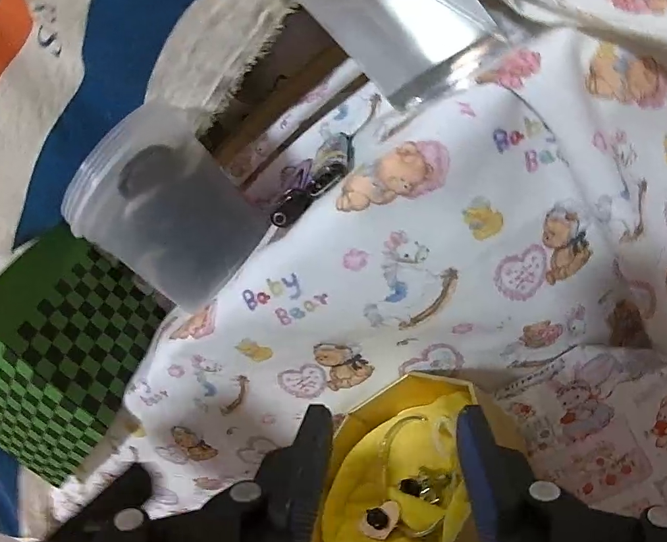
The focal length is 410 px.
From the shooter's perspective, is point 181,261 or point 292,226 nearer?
point 292,226

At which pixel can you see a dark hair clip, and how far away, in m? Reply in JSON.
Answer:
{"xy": [313, 183], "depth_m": 0.183}

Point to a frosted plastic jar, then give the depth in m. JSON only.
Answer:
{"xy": [168, 216], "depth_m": 0.197}

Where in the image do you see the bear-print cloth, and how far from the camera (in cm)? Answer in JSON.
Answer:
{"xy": [529, 237], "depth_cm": 16.1}

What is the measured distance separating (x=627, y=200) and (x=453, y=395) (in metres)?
0.115

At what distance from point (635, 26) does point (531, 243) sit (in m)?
0.108

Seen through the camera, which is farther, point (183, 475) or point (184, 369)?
point (183, 475)

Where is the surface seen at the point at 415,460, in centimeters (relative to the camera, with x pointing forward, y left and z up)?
(18.7, -4.0, -9.6)

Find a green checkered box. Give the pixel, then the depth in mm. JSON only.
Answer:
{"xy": [47, 354], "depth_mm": 215}

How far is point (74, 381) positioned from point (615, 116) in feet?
1.081

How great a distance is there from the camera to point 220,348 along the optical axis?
206 mm

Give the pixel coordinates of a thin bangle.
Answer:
[398, 432]

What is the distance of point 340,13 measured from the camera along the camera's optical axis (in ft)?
0.580

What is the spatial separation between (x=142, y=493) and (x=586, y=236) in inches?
8.97

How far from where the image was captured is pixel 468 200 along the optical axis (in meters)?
0.154

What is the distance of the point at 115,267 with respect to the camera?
12.28 inches

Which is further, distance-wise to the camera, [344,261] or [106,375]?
[106,375]

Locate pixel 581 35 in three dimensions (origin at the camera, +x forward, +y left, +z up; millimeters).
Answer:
(117, -92, 97)

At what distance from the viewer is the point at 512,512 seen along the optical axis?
0.211 feet

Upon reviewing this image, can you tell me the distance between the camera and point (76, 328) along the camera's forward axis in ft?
0.809

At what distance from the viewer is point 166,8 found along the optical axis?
185 mm

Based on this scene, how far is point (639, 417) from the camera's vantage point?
132mm
